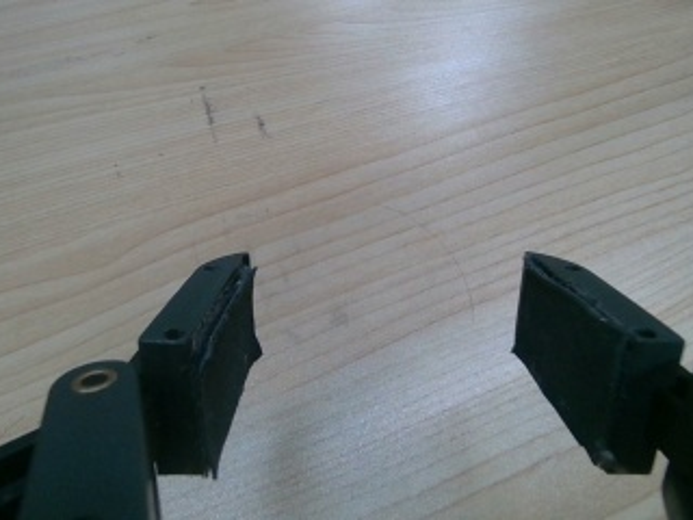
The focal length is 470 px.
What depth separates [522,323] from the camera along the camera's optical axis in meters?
0.105

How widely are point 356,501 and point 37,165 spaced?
185 millimetres

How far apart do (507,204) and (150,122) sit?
0.158 meters

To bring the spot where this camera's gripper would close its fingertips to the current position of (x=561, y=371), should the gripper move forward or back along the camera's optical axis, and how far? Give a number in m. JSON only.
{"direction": "back", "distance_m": 0.026}

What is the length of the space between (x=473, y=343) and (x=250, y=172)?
0.359 ft

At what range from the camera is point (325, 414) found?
0.447 ft

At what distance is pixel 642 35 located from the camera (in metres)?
0.237

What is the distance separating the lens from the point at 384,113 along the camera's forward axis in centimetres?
20.9

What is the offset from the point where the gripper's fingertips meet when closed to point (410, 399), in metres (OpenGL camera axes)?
(0.011, -0.033, -0.025)

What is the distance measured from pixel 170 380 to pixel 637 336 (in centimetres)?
7.0

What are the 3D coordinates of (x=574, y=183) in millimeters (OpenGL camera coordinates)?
(89, 30, -184)

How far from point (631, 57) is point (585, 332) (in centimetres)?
20.8

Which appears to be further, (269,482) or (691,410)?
(269,482)

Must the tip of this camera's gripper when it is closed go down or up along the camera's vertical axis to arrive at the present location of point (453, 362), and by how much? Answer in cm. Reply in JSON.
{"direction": "down", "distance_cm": 2.4}

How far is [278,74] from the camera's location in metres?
0.227

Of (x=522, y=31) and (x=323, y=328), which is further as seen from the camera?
(x=522, y=31)

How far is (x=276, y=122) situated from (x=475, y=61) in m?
0.103

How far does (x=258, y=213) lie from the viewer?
17.9 cm

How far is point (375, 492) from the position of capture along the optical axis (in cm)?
12.5

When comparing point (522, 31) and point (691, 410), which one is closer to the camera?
point (691, 410)

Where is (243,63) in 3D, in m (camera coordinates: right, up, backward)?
(-0.051, 0.098, -0.233)

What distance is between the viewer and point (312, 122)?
0.679ft

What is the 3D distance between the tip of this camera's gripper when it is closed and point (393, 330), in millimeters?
41

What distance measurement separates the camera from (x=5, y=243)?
0.174 meters

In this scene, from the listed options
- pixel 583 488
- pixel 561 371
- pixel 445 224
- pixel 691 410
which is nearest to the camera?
pixel 691 410

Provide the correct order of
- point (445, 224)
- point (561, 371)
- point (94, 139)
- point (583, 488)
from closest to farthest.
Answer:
point (561, 371), point (583, 488), point (445, 224), point (94, 139)

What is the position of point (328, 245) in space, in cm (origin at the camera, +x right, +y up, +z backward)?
(-0.7, 0.5, -17.0)
